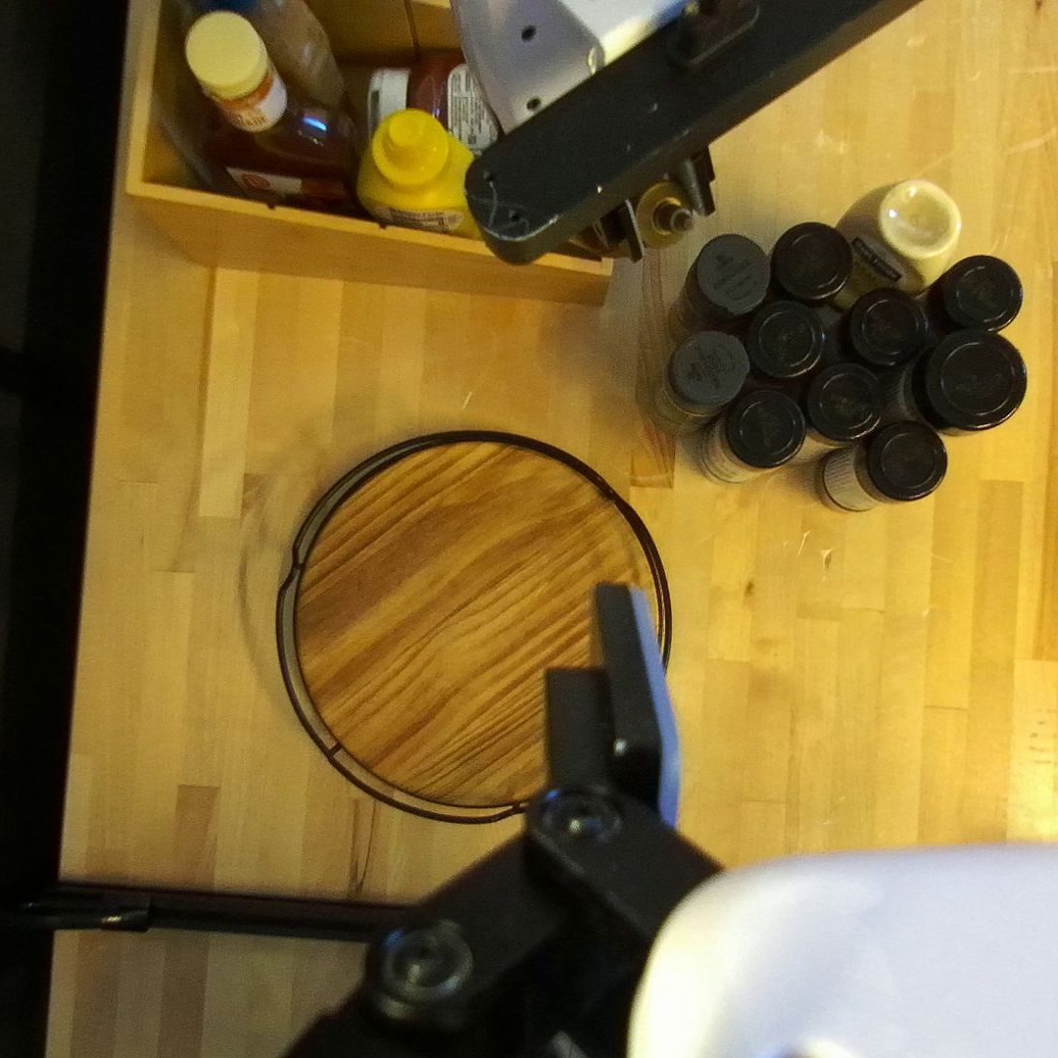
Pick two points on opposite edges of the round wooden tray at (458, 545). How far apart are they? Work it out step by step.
Actual size ≈ 24.5 cm
Opposite edges: (325, 754), (593, 472)
Size in the image = √((593 − 325)² + (754 − 472)²) = 389 px
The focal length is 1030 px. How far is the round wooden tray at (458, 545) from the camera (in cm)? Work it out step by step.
Distance = focal length × actual size / size in the image = 1030 × 24.5 / 389 = 64.9 cm
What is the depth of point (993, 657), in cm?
66.6
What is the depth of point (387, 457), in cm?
65.7
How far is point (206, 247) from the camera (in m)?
0.639
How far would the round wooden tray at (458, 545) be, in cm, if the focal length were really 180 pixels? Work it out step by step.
Distance = focal length × actual size / size in the image = 180 × 24.5 / 389 = 11.3 cm
